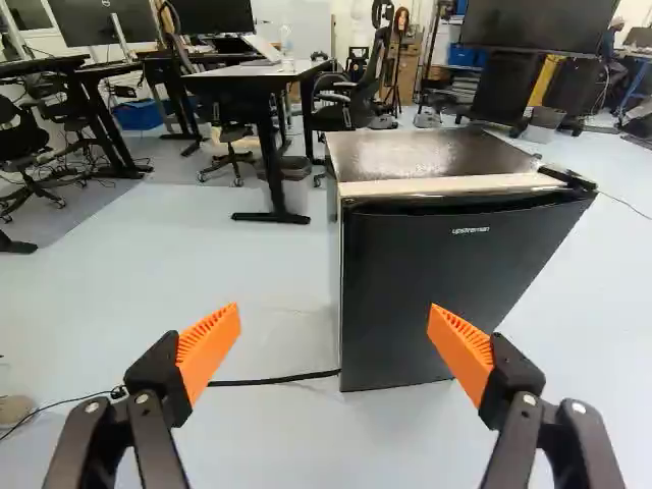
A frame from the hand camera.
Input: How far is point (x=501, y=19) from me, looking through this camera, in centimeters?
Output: 269.6 centimeters
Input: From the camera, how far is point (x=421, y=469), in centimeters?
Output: 73.9 centimeters
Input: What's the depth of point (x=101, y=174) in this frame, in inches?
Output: 94.2 inches
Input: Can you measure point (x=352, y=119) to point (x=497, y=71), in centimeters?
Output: 295.1 centimeters
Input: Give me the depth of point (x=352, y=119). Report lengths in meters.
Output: 1.605 meters
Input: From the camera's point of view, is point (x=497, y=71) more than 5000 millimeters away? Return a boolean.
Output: False
